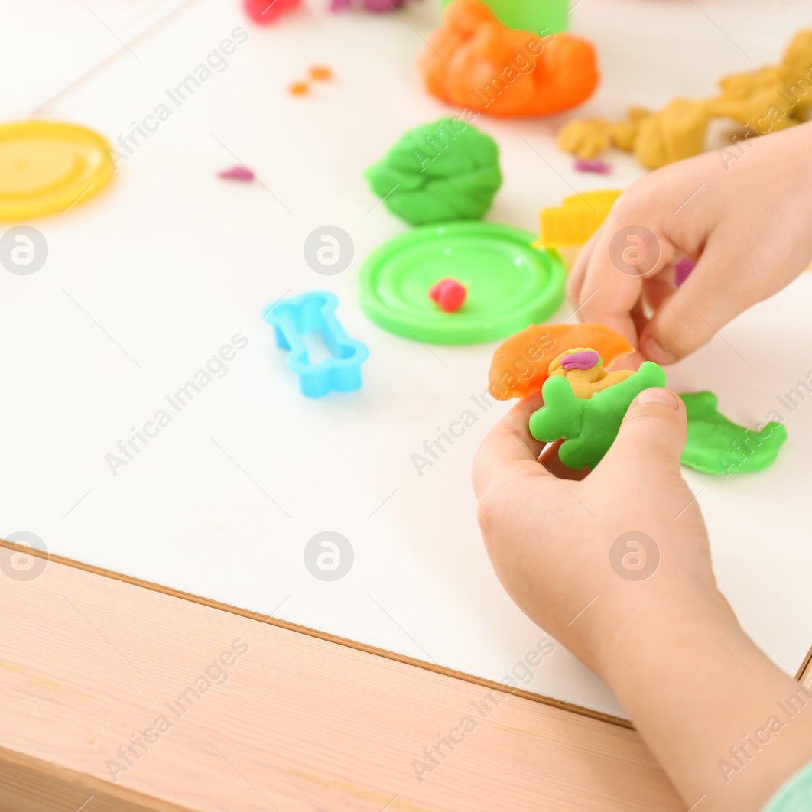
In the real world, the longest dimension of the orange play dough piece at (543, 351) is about 4.0 cm.
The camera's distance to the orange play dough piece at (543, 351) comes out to 47.6 cm.
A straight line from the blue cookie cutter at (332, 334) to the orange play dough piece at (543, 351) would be 9.7 cm long.
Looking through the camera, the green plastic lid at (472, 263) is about 58.6 cm away.
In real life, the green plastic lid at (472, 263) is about 7.3 cm long.
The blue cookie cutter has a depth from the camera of 54.5 cm.
